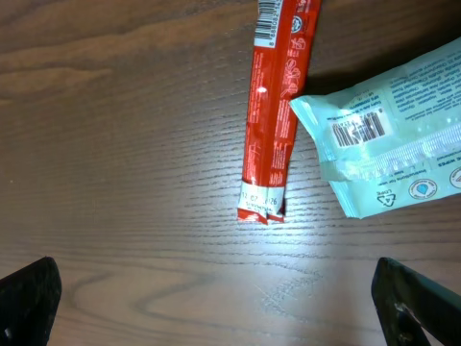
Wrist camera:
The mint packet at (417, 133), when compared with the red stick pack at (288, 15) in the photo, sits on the right.
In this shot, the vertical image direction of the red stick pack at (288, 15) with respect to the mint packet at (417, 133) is up.
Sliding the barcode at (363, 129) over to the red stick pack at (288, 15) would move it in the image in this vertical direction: up.
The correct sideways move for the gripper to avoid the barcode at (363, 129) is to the left.
